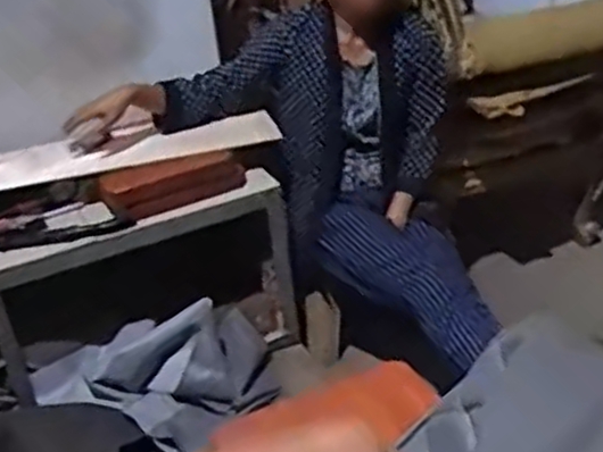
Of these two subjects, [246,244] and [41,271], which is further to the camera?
[246,244]

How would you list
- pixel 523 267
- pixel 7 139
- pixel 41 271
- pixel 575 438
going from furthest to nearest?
pixel 523 267 > pixel 7 139 > pixel 41 271 > pixel 575 438

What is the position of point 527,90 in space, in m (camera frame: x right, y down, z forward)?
(0.509, -0.307, 2.052)

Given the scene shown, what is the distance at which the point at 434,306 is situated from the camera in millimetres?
1968

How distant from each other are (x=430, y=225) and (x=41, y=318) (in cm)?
86.1

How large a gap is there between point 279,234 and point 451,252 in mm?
404

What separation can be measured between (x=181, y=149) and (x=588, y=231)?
132.4cm

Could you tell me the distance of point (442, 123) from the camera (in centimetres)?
202.1

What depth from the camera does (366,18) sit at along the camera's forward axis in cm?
192.5

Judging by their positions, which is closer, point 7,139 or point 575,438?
point 575,438

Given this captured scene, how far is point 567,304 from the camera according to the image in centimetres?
234.6

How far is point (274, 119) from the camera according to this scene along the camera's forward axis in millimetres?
1923

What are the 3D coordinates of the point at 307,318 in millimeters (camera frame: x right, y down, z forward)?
(14, 215, 2082)

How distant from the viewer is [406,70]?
6.468 ft

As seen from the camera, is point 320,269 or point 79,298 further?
point 320,269

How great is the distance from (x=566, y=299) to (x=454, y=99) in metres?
0.692

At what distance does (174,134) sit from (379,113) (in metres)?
0.436

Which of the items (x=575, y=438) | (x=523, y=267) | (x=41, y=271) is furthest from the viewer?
(x=523, y=267)

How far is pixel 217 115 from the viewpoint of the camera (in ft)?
6.318

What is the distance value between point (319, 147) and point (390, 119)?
0.716ft

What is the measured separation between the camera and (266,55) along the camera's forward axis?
6.221 ft

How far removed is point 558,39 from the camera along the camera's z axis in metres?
1.967

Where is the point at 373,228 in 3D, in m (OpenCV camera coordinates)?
(0.157, 0.006, 1.966)
